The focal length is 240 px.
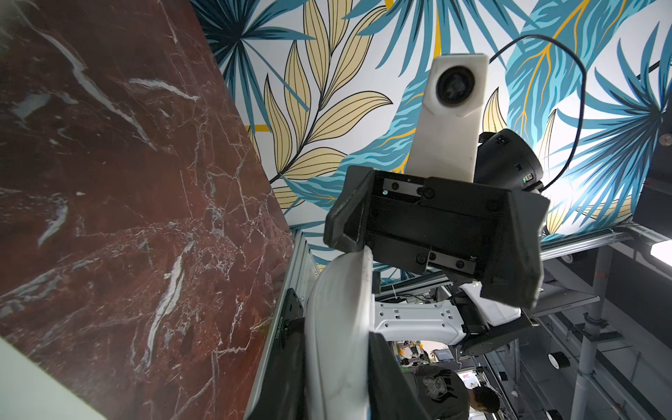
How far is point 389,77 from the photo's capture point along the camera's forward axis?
0.540m

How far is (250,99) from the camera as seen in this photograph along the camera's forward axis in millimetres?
565

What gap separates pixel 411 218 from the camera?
0.591 ft

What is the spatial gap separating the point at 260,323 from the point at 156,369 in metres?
0.187

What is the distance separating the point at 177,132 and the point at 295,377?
0.353 meters

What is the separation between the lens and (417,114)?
57.1 centimetres

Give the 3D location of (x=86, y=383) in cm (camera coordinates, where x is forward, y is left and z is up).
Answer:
(16.6, 17.7, -11.6)

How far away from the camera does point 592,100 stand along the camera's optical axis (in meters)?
0.545

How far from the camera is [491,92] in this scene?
548 mm

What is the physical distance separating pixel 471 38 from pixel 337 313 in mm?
635

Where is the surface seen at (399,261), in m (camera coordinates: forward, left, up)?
(0.178, -0.048, -0.037)

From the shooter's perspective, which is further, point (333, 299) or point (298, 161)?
point (298, 161)

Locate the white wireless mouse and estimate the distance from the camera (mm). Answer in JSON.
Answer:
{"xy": [341, 327], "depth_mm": 85}

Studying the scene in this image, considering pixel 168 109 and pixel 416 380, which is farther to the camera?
pixel 416 380

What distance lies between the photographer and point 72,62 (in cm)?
21.2

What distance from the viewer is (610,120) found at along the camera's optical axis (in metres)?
0.562

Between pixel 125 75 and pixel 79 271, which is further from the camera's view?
pixel 125 75

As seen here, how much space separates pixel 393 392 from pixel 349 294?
0.125ft
